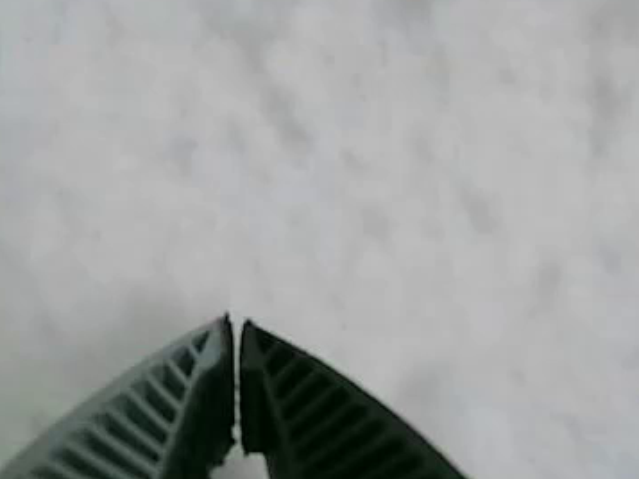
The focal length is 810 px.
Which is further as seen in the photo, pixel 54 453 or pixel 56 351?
pixel 56 351

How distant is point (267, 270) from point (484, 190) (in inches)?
1.61

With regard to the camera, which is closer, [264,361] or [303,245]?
[264,361]

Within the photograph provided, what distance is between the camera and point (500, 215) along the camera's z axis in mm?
140

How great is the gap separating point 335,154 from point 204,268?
3.2cm

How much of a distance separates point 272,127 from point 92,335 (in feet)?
0.17

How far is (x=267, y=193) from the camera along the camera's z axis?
0.15 m

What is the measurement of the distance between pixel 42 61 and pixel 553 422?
117mm

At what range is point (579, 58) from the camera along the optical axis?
0.14m

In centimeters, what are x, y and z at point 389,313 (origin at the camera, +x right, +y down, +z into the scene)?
(1.2, 1.3, 14.2)

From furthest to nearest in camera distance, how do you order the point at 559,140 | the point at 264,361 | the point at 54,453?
the point at 559,140, the point at 264,361, the point at 54,453

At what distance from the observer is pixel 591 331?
13.6cm

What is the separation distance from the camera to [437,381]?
0.14 m

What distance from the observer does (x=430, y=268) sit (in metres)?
0.14

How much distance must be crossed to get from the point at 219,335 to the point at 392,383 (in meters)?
0.04

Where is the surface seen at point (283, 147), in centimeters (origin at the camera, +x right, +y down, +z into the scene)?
(-0.7, -1.7, 14.9)

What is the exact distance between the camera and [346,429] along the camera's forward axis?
102 millimetres

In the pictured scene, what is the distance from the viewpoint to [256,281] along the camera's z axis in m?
0.15

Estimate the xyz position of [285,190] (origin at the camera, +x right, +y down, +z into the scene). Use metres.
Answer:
(-0.006, -0.009, 0.148)

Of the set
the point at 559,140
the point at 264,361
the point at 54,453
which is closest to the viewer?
the point at 54,453

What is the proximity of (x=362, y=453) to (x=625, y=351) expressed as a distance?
0.189ft

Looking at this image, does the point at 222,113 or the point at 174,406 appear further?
the point at 222,113

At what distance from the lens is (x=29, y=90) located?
0.16 m
